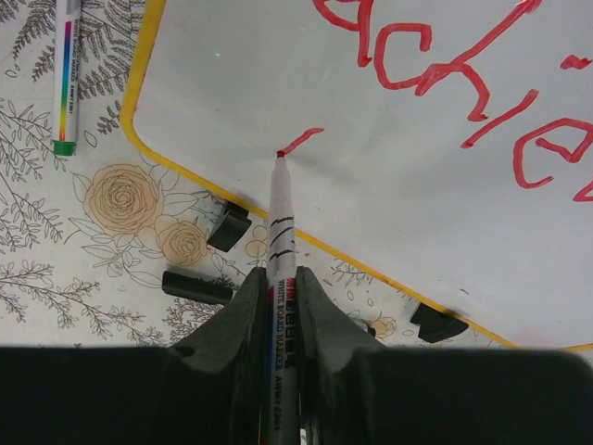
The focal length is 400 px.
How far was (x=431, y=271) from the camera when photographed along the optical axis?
22.4 centimetres

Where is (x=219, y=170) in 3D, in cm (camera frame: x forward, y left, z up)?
(19.5, 3.8, 2.6)

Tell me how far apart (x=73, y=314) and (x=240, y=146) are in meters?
0.145

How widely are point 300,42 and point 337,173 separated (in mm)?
62

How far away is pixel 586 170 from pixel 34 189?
25.2cm

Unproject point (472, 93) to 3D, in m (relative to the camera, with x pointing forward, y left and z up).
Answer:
(0.133, -0.058, 0.043)

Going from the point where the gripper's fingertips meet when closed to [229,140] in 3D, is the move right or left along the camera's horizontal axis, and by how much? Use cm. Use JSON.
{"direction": "left", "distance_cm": 2.4}

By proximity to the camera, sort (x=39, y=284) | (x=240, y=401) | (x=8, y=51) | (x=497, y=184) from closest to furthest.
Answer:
(x=240, y=401)
(x=497, y=184)
(x=8, y=51)
(x=39, y=284)

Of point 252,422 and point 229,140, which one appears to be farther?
point 229,140

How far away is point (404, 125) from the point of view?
0.150m

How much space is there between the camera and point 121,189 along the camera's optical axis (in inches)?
8.56

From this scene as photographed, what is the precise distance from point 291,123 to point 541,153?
0.304ft

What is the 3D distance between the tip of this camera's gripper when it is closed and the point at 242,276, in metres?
0.101

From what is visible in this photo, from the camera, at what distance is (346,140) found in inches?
6.38

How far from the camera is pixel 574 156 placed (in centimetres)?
14.3

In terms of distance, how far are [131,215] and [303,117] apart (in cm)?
12.1

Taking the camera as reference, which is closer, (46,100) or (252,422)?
(252,422)

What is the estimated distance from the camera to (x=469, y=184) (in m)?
0.166

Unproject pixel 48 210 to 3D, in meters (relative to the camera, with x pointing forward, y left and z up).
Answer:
(0.211, 0.134, 0.006)

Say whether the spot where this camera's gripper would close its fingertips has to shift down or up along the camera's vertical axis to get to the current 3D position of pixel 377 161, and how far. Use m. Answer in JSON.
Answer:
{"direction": "up", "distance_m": 0.045}

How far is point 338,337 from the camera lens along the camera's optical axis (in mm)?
82

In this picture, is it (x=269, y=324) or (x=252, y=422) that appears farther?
(x=269, y=324)

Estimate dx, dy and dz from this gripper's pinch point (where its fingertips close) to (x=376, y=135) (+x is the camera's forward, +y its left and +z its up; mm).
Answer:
(8, -37, 54)

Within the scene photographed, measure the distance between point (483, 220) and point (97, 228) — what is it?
0.650ft

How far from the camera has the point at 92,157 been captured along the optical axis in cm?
21.0

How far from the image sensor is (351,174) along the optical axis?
0.581 feet

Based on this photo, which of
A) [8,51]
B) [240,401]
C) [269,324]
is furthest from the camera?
[8,51]
